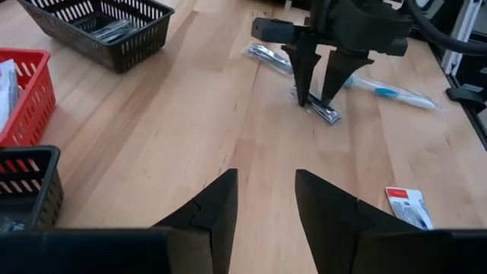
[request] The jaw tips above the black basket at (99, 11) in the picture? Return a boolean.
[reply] False.
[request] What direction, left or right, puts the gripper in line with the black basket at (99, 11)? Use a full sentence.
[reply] Relative to my fingers, the black basket at (99, 11) is on my left.
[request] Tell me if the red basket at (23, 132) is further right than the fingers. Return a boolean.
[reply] false
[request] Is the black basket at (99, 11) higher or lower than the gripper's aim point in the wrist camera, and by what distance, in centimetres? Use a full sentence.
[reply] Viewed through the wrist-mounted camera, the black basket at (99, 11) is displaced vertically from the gripper's boresight by 11.1 cm up.
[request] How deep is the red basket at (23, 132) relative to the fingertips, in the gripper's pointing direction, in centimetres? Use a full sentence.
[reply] The along-axis distance from the fingertips to the red basket at (23, 132) works out to 9.1 cm.
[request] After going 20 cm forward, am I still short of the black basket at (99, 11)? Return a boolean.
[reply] true
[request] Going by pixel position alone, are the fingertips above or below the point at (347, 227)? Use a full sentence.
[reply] The fingertips appear above the point at (347, 227) in the picture.
